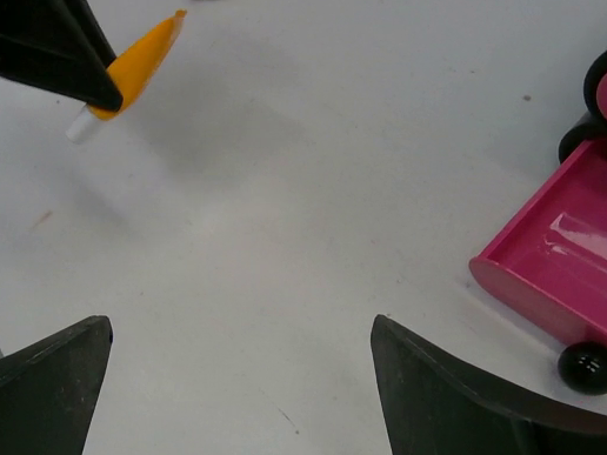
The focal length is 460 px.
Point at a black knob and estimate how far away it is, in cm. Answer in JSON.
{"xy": [589, 366], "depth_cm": 25.1}
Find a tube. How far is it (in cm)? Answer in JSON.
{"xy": [145, 60], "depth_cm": 29.5}
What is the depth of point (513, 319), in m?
0.306
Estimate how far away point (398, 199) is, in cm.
37.4
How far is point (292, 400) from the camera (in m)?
0.326
